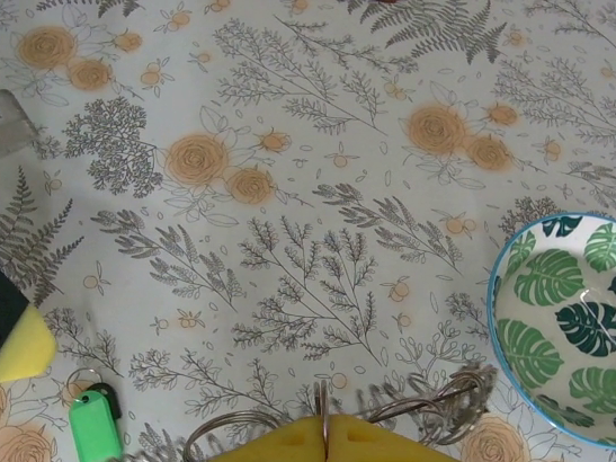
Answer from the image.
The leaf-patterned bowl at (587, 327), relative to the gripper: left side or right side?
Right

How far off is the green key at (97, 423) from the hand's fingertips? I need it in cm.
About 18.9 centimetres

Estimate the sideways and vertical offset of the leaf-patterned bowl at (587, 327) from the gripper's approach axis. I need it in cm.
Right: 16.5 centimetres and down: 7.4 centimetres

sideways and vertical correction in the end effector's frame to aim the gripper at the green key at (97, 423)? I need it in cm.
Left: 11.9 centimetres and down: 10.0 centimetres

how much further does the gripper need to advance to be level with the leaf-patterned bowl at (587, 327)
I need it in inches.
About 6.2 inches

